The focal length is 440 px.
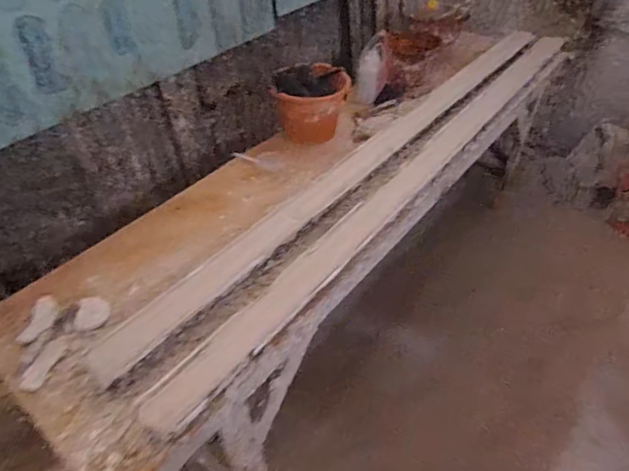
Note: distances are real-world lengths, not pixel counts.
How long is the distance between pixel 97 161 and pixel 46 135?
0.22 m

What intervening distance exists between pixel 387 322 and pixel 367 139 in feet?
3.16

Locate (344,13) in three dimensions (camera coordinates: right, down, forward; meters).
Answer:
(0.150, -1.116, 2.224)

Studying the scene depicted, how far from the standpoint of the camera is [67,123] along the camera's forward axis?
1454mm

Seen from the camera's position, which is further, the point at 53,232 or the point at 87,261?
the point at 53,232

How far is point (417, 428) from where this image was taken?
5.528 ft

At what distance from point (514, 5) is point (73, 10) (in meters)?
2.10

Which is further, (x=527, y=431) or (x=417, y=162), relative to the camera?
(x=527, y=431)

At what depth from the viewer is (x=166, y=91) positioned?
66.92 inches

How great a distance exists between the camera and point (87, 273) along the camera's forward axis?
3.739 feet

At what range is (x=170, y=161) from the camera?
1.89 meters

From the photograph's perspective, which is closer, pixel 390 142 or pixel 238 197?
pixel 238 197

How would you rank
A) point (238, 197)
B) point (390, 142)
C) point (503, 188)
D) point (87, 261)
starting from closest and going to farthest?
point (87, 261) < point (238, 197) < point (390, 142) < point (503, 188)

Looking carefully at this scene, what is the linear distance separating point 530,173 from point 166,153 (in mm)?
2003

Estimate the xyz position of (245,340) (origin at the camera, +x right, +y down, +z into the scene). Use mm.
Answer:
(-142, 215, 905)

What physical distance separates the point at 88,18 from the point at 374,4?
131.7 cm

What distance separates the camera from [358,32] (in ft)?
7.48

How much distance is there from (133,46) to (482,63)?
55.67 inches

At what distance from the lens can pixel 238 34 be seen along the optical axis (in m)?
1.81

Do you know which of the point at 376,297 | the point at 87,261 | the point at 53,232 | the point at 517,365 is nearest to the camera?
the point at 87,261

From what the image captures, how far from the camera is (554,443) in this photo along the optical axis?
1.67 metres

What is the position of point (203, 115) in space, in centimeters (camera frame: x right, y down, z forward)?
(-47.6, -51.2, 189.4)

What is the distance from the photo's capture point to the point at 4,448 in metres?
1.63
